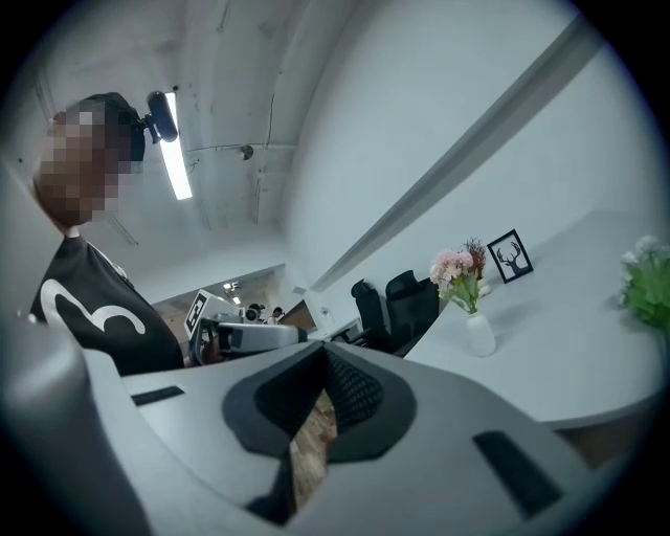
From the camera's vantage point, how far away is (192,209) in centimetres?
197.0

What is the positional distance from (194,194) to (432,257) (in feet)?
9.69

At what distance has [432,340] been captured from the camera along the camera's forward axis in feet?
1.71

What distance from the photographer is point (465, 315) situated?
528 mm

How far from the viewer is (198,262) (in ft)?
7.36

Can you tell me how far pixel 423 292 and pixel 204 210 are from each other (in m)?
3.11

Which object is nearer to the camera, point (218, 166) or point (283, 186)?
point (218, 166)

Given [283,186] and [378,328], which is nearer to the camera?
[378,328]

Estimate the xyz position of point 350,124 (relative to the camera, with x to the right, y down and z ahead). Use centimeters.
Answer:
(19.3, -123.4, 107.9)

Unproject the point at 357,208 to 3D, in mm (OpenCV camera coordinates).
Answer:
(264, -522, 1347)

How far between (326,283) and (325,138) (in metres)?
1.93

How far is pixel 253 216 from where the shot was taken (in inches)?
111.51

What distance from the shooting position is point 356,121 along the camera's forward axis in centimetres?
102.6

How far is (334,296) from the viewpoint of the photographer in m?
2.39

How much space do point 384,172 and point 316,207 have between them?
3.307ft

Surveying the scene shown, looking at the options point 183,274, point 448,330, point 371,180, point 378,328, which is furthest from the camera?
point 183,274

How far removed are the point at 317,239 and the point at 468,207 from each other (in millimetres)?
1637

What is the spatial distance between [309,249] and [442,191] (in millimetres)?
1803

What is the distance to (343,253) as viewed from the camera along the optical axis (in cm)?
168.4

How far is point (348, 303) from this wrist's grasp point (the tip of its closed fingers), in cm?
210.4

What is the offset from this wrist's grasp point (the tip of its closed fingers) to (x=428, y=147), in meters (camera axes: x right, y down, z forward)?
(0.610, -0.773, 0.608)

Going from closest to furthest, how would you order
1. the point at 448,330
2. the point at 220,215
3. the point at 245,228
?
the point at 448,330 < the point at 220,215 < the point at 245,228

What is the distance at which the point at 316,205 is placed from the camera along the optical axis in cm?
185.0

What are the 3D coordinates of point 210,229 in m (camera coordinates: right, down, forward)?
(-2.186, -0.707, 2.536)

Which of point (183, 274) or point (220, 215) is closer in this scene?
point (183, 274)

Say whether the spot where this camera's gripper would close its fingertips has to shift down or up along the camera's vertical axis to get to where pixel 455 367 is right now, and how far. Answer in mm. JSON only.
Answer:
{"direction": "down", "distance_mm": 220}

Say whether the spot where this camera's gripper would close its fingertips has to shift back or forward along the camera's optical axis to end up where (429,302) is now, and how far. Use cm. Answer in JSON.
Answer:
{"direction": "forward", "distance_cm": 83.2}
